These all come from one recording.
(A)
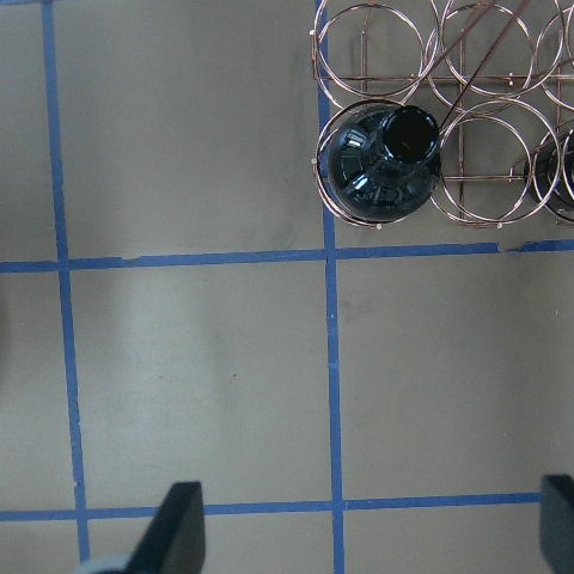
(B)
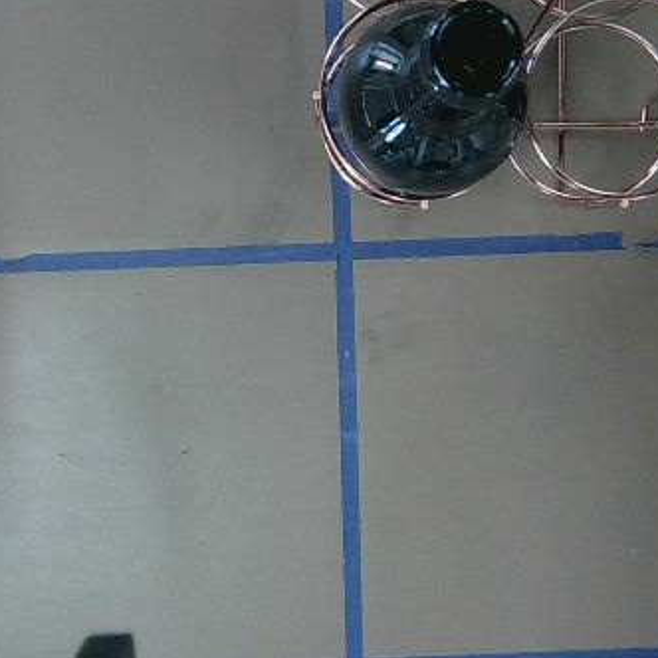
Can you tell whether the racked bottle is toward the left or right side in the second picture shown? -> right
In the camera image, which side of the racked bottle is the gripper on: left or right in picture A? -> left
